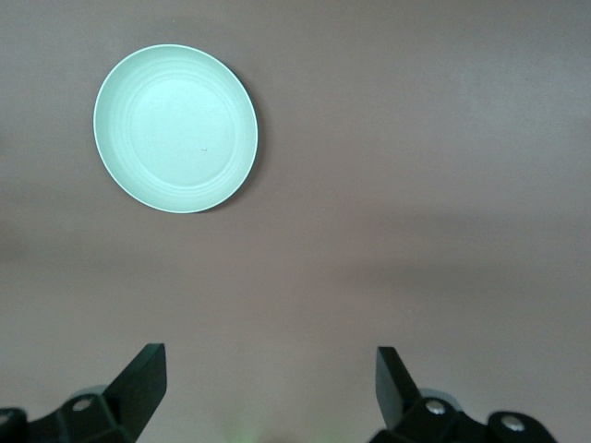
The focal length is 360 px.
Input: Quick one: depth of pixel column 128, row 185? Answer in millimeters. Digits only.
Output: 521
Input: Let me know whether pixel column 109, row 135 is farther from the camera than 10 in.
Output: Yes.
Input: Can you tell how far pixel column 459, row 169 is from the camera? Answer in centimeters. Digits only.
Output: 52.7
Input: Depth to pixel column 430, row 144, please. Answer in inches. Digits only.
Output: 20.4
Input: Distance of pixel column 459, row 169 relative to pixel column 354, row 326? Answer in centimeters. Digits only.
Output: 29.8
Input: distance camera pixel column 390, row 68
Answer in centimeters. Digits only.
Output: 49.4
